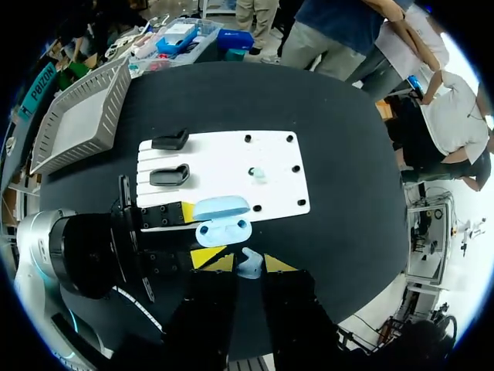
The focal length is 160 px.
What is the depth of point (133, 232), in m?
0.126
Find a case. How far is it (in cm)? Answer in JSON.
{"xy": [222, 221], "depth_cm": 13.9}
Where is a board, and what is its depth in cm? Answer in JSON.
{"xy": [225, 158], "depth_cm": 26.4}
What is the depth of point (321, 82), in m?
0.365
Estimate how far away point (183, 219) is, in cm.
13.3
